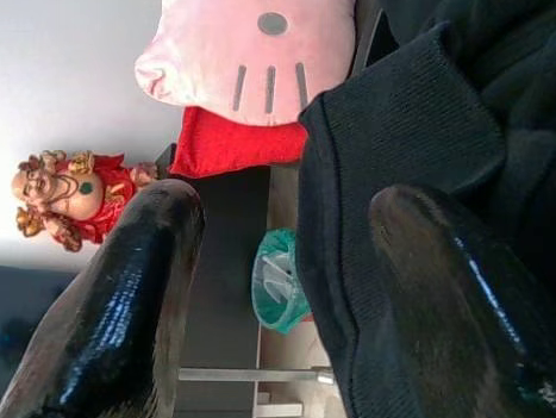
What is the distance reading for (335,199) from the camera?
0.543 ft

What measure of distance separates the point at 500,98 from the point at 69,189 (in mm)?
1469

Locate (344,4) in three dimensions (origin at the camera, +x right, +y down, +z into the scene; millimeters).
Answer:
(82, -255, 605)

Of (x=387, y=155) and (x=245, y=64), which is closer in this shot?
(x=387, y=155)

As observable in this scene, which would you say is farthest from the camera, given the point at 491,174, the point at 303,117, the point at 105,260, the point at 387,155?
the point at 303,117

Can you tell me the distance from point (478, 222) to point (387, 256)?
0.94 inches

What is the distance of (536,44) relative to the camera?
11.8cm

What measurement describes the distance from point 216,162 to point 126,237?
72.4 cm

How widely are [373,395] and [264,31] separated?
559 millimetres

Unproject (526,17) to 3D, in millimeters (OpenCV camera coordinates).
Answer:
(60, -46, 120)

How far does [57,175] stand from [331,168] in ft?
4.786

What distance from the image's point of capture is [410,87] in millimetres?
142

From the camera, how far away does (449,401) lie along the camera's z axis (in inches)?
2.98

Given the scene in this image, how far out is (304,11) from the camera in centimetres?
60.1

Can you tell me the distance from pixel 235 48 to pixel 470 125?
1.780 ft

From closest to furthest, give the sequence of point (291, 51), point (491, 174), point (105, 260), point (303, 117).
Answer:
point (105, 260) → point (491, 174) → point (303, 117) → point (291, 51)

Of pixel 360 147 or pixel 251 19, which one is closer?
pixel 360 147

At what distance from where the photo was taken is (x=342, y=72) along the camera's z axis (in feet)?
2.036

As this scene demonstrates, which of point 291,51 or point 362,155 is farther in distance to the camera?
point 291,51

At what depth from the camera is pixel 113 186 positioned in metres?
1.475

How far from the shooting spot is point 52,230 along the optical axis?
4.565ft

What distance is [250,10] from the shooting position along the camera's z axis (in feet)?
2.005

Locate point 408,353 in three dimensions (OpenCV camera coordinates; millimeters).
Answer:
(24, 27, 92)
